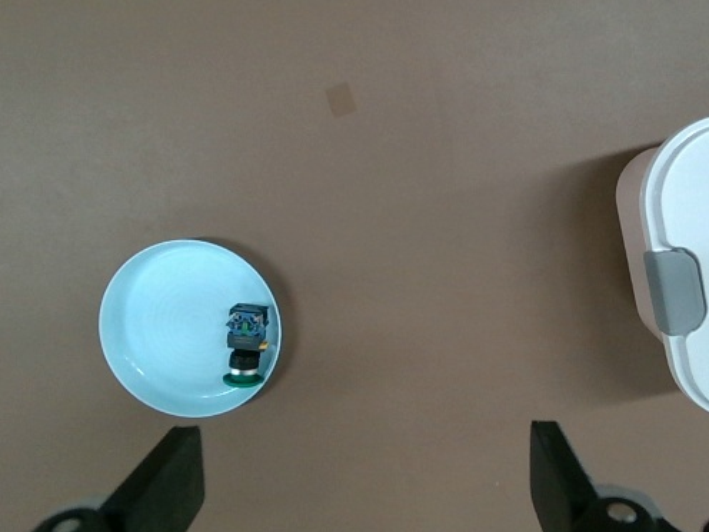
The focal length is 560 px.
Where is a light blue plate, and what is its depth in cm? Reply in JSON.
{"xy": [169, 296], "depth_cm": 56.9}
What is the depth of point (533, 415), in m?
0.58
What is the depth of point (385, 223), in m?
0.56
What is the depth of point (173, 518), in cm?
13.0
